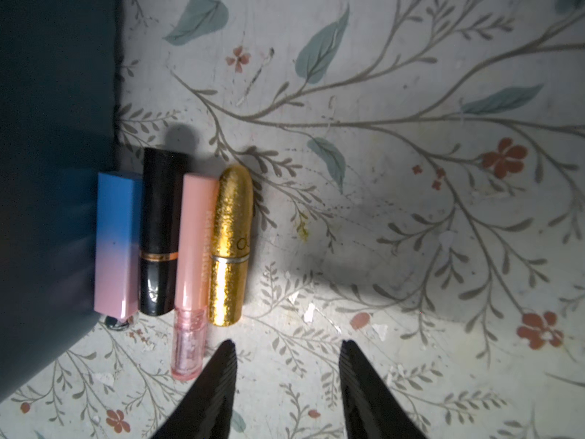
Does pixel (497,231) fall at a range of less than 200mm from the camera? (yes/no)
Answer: Yes.
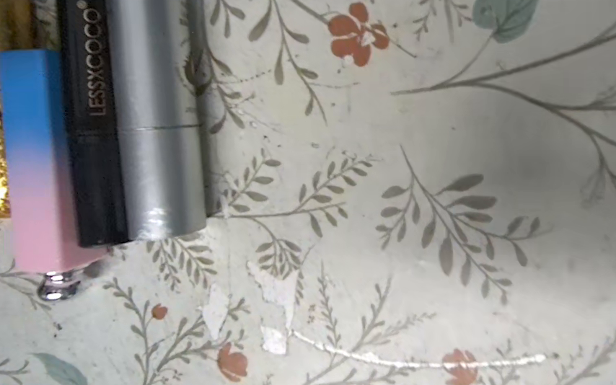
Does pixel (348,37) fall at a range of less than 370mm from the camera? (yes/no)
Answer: Yes.
